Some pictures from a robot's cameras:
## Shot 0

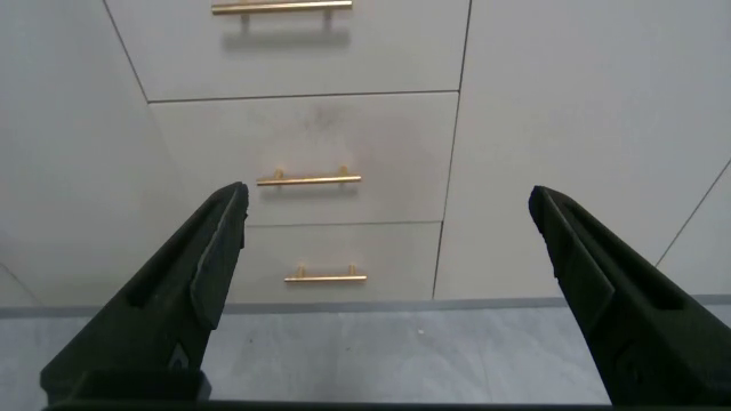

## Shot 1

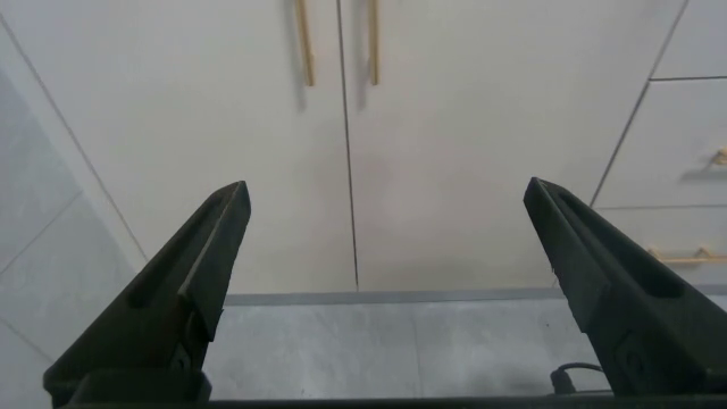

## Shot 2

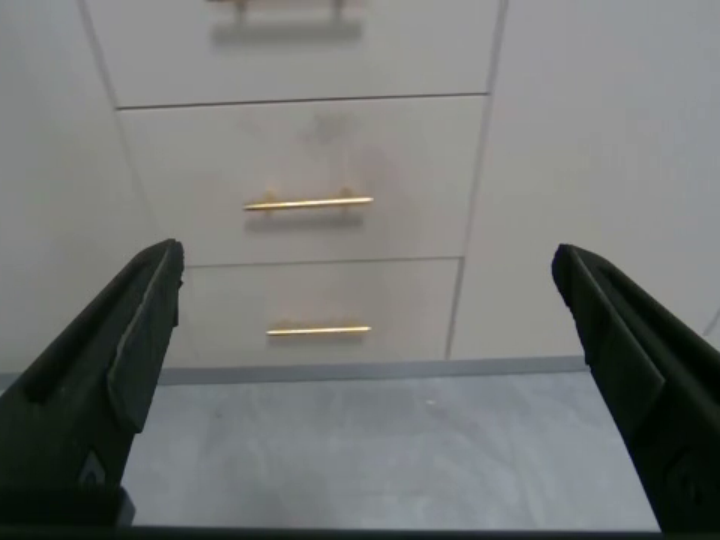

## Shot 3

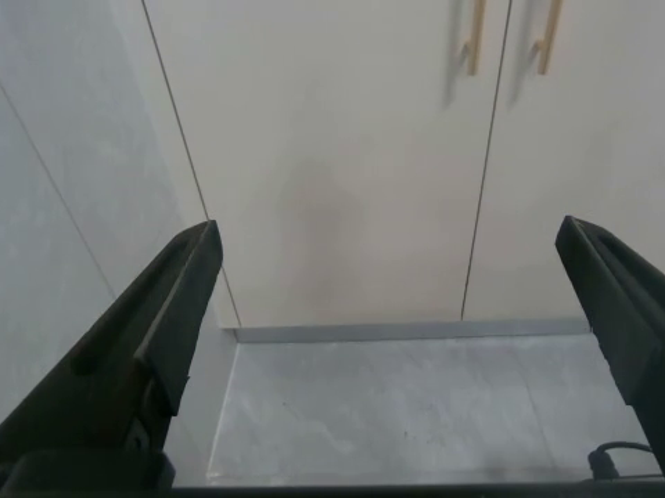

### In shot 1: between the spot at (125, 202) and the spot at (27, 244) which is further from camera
The spot at (125, 202).

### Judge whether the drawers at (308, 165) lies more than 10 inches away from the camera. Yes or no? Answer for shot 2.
Yes.

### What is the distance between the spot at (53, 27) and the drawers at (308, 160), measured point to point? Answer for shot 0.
13.3 inches.

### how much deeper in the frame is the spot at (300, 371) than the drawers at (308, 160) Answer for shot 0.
6.2 inches.

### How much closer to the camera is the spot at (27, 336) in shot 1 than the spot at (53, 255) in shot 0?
8.3 inches.

